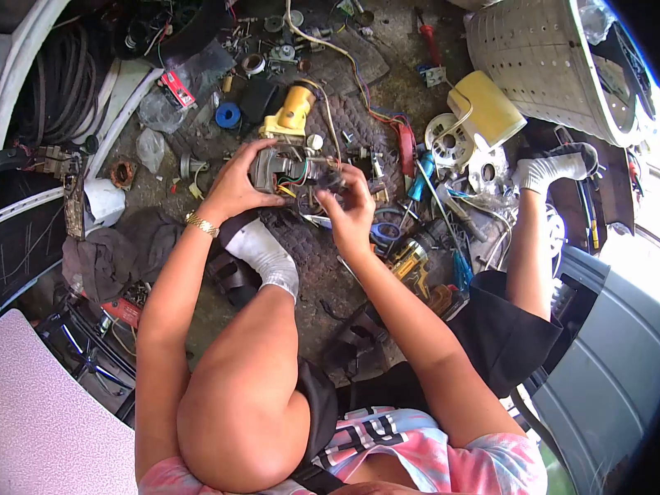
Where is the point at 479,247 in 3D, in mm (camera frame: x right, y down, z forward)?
(394, 0, 588)

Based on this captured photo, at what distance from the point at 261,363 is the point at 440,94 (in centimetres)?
59.2

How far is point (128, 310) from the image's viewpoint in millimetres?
490

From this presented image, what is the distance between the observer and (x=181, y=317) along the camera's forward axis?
0.961 feet

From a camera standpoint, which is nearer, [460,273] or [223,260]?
[223,260]

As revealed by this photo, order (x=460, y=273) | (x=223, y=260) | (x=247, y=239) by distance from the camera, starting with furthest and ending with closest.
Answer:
(x=460, y=273), (x=223, y=260), (x=247, y=239)

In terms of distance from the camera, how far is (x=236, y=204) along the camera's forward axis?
14.23 inches

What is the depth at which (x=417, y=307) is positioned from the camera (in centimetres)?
34.9

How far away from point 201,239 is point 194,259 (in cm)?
3.2

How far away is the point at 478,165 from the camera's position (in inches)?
19.44

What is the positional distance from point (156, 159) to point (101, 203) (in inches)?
6.59

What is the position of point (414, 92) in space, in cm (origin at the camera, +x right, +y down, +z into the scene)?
(19.1, -32.8, 45.2)

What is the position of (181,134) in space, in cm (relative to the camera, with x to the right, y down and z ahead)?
(-32.4, -25.6, 45.7)

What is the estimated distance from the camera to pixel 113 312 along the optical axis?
48.9cm

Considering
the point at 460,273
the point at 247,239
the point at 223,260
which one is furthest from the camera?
the point at 460,273

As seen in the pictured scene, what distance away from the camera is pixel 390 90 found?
452mm

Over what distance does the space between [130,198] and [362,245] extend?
1.955ft

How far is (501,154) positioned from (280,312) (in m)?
0.605

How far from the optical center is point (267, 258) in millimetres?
474

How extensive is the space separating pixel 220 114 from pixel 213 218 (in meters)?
0.238

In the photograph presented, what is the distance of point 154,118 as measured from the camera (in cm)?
42.5
